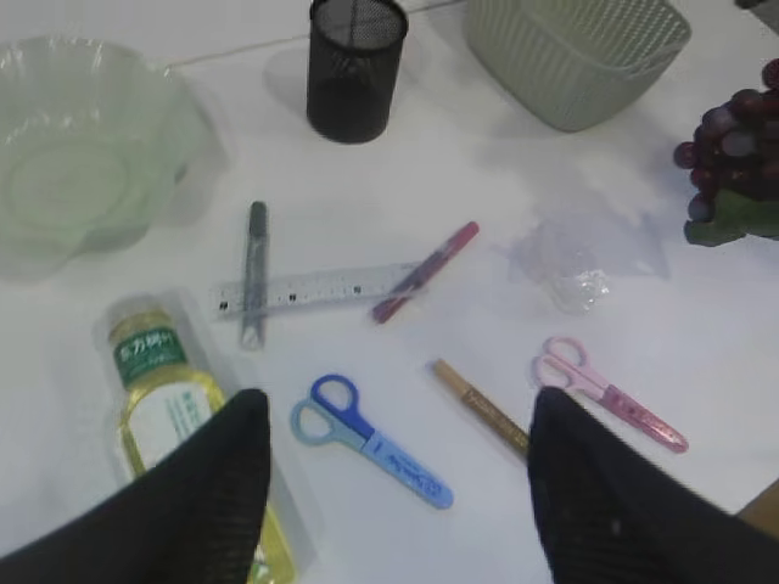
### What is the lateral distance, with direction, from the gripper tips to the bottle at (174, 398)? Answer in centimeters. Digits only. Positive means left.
+12.8

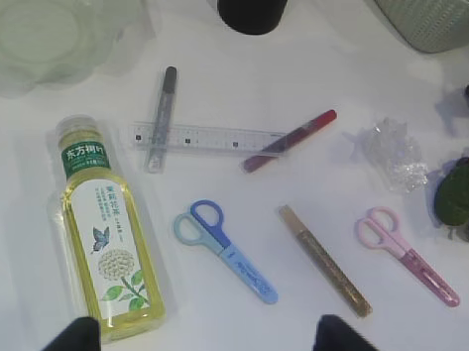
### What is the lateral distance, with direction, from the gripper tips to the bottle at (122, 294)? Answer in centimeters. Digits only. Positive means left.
+6.2

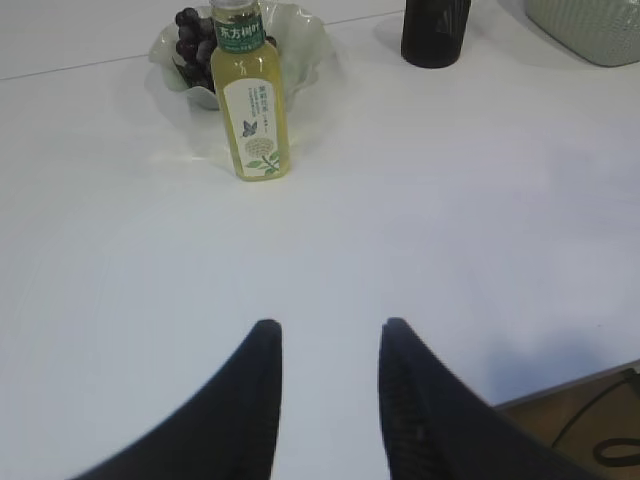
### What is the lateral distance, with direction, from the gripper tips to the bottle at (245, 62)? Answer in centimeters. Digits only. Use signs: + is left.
+6.9

